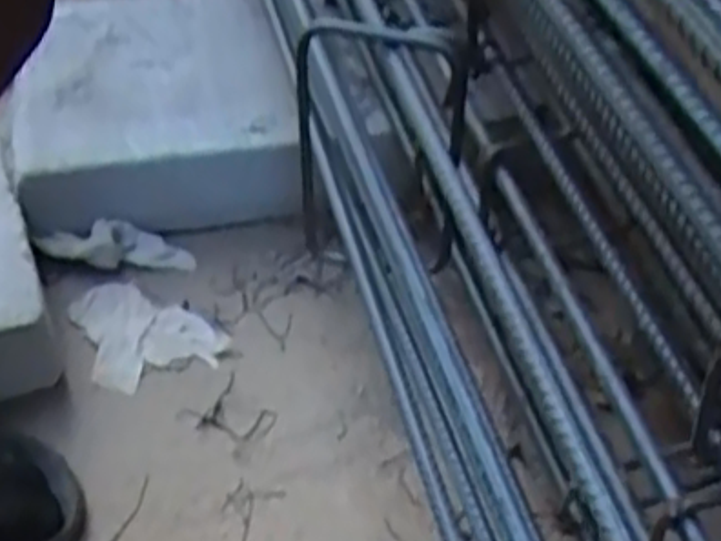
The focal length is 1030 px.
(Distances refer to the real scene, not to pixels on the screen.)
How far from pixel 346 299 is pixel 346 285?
10 millimetres

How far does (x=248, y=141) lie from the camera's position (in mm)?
711

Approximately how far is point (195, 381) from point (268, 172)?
0.524ft

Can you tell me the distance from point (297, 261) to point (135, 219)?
12.1cm

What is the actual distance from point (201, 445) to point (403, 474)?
0.126m

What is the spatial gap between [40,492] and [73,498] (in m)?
0.019

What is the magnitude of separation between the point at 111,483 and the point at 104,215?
20.1 centimetres

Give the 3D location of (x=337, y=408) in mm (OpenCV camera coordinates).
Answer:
(-14, 88, 650)

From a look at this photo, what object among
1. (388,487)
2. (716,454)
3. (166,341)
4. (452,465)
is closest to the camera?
(716,454)

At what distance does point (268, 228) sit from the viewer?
0.754 metres

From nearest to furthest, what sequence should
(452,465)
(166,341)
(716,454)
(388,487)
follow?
(716,454) → (452,465) → (388,487) → (166,341)

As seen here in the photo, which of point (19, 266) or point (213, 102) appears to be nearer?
point (19, 266)

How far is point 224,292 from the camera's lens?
0.718 metres

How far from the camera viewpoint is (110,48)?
0.772 m

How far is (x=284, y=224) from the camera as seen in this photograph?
0.753 metres

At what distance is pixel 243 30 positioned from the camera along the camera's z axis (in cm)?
77.9

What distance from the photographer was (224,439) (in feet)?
2.092

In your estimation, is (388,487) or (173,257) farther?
(173,257)

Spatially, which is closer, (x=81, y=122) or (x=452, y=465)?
(x=452, y=465)

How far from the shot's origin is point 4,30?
385 mm

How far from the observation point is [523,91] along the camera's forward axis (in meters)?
0.518

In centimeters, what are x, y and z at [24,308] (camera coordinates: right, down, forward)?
(-19.9, 2.3, 60.7)

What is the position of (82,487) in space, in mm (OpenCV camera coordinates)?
(-164, 128, 604)
